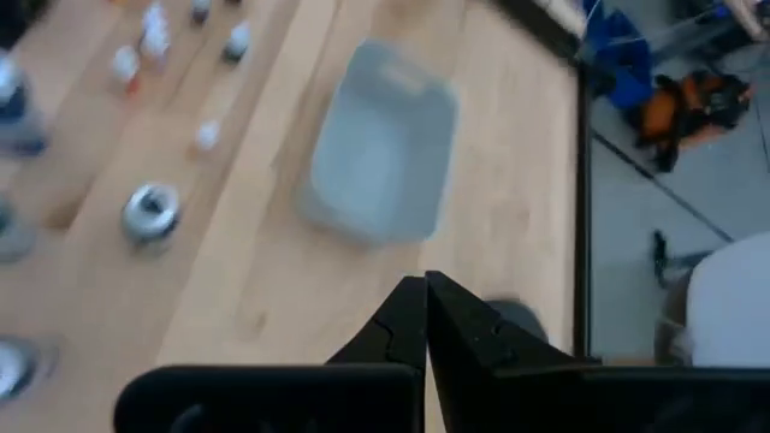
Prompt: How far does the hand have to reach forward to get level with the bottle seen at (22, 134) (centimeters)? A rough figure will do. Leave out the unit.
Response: 19

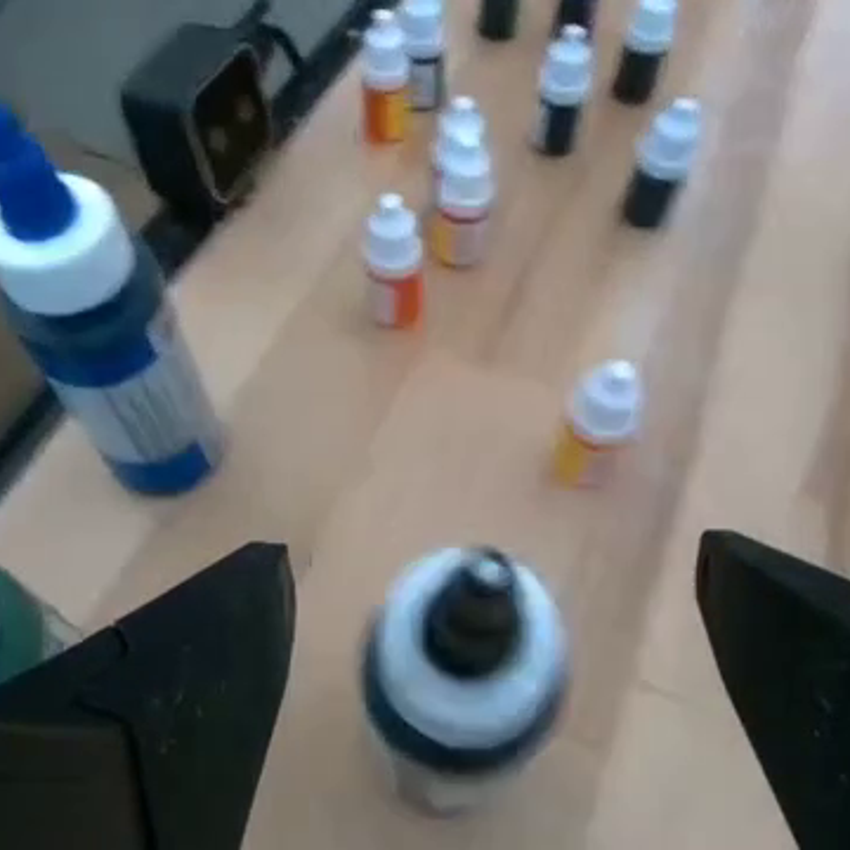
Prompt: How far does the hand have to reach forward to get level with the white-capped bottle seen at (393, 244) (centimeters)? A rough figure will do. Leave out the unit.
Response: 14

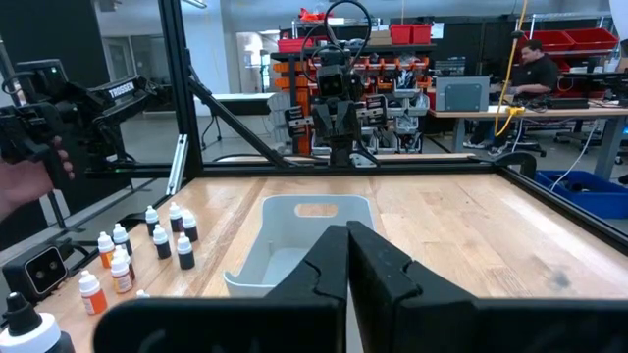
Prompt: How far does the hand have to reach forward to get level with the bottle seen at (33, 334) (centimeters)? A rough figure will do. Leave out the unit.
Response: 6

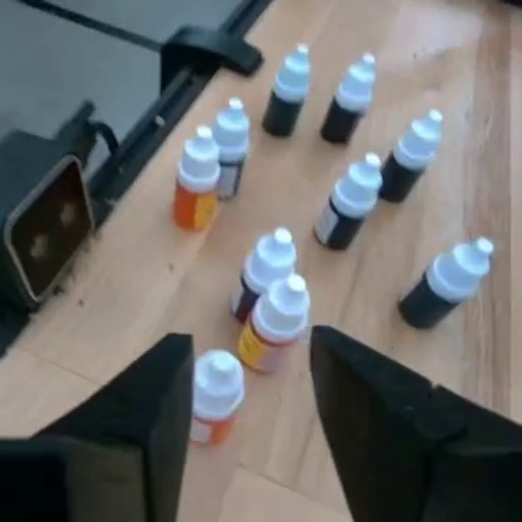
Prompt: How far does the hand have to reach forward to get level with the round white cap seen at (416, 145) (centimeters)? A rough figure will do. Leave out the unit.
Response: 13

